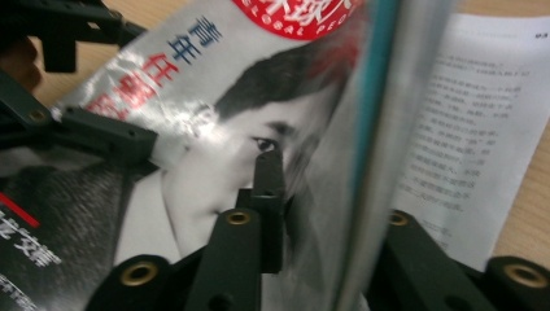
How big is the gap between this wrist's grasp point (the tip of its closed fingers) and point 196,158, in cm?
5.5

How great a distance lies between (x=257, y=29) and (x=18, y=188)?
0.507 ft

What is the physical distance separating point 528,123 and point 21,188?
9.15 inches

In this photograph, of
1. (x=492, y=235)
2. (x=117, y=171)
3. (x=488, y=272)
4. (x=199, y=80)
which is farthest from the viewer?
(x=199, y=80)

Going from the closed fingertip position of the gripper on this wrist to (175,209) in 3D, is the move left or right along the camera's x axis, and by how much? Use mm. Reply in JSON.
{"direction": "left", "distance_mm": 51}

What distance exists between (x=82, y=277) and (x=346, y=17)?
0.610 ft

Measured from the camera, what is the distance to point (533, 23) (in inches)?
6.19

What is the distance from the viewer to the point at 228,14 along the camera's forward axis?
18.8 centimetres

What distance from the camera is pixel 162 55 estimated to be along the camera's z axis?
171 mm

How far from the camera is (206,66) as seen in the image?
0.569 feet

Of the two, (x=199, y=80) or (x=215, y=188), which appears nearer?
(x=215, y=188)

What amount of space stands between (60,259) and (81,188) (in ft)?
0.100

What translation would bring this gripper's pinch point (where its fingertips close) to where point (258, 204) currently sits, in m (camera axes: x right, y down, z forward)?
(-0.013, 0.007, -0.034)

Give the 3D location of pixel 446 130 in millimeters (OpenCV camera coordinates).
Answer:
(74, -11, 121)

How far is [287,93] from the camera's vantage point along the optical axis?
0.530 ft

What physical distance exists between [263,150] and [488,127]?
0.350 feet

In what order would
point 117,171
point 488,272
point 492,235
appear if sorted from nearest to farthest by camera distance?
point 488,272 → point 492,235 → point 117,171

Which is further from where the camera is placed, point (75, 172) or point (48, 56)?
point (48, 56)

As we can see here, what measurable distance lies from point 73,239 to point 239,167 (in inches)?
2.90

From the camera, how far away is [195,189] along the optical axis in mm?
124

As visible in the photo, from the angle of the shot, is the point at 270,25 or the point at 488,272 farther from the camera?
the point at 270,25

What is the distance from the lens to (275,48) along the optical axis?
180mm

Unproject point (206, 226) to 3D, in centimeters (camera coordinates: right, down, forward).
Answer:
(-2.6, 2.8, 10.9)

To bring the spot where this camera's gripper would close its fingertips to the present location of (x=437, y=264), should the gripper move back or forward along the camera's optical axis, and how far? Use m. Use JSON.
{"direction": "back", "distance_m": 0.056}

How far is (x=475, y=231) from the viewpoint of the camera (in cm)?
11.3

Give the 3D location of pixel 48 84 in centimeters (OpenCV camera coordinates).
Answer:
(-18.4, -5.7, 22.8)

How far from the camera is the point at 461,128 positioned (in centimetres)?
13.5
